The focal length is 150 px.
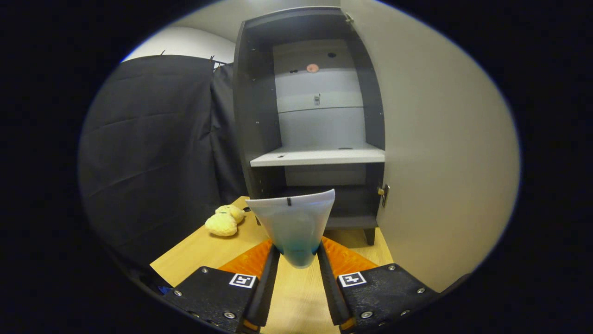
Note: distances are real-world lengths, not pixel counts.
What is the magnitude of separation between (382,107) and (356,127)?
23.4cm

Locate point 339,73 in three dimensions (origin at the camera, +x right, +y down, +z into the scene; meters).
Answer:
(0.155, -0.440, 0.465)

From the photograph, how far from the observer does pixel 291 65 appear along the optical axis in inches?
18.94

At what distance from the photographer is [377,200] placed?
0.370 metres

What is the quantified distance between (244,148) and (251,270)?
0.315 metres

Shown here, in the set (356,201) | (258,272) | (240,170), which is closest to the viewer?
(258,272)

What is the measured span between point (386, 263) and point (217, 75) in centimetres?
149.6

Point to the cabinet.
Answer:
(252, 116)

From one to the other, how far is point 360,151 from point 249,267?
379 millimetres

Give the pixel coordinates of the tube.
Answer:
(294, 225)

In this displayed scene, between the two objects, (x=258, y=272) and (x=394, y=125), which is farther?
(x=394, y=125)

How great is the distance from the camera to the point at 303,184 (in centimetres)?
60.5

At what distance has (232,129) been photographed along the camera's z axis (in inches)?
32.31

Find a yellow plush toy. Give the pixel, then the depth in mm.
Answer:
[224, 220], 489 mm

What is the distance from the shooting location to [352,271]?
7.2cm

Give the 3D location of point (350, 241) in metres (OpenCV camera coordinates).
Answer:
(0.171, 0.282, 0.433)

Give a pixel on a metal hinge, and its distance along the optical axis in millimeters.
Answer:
[383, 192], 318 millimeters

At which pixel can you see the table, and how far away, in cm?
(194, 260), 31.3 cm

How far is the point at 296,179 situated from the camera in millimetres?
605

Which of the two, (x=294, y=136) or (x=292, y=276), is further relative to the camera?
(x=294, y=136)

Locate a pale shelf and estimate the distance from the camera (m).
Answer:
[319, 157], 0.341 m

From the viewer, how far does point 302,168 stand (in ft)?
1.925

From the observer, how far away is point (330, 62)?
45.3 cm
